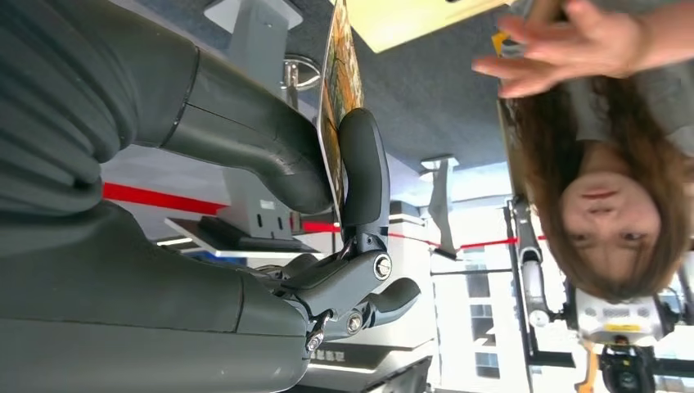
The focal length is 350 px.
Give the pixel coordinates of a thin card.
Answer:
(334, 74)

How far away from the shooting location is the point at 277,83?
4.808ft

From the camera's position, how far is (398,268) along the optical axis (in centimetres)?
581.4
